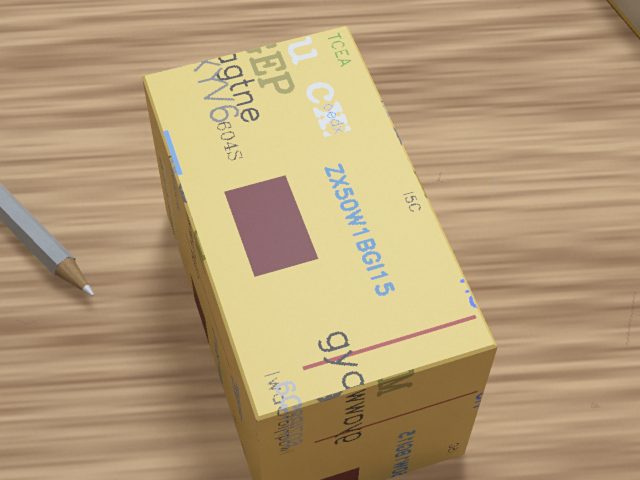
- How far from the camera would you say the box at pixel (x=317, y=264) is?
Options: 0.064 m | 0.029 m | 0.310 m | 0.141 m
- 0.310 m
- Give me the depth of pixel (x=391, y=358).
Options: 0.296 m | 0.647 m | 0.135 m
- 0.296 m
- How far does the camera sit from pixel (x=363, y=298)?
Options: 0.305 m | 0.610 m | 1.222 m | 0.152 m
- 0.305 m
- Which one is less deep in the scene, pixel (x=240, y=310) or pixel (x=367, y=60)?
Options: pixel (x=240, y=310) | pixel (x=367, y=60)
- pixel (x=240, y=310)
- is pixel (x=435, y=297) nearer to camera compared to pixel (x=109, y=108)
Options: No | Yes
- Yes
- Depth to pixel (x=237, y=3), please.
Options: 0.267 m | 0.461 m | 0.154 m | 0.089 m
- 0.461 m
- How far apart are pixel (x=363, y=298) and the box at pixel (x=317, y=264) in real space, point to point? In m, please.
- 0.016 m
